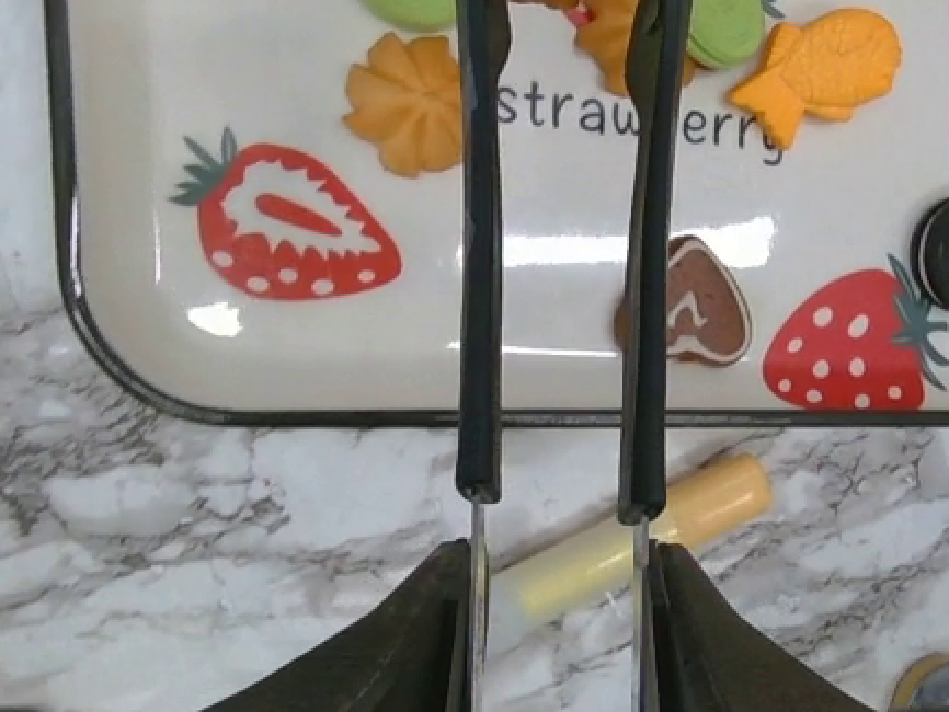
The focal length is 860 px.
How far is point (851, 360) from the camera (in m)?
0.34
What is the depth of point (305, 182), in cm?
26.2
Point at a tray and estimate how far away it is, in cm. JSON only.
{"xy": [213, 31], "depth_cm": 24.7}
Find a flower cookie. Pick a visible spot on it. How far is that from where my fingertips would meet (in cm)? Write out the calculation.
Where the fingertips would meet: at (564, 562), depth ≈ 14.9 cm
Flower cookie: at (404, 97), depth ≈ 26.0 cm
Ahead = object depth - fingertip depth = 26.0 - 14.9 = 11.1 cm
Right of the fingertips ≈ -5.4 cm
Down from the fingertips ≈ -12.7 cm
Distance = sqrt(ahead^2 + right^2 + down^2) = sqrt(11.1^2 + (-5.4)^2 + (-12.7)^2) = 17.7 cm
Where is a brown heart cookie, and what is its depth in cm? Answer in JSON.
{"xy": [711, 323], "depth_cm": 30.3}
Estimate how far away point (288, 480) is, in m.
0.28
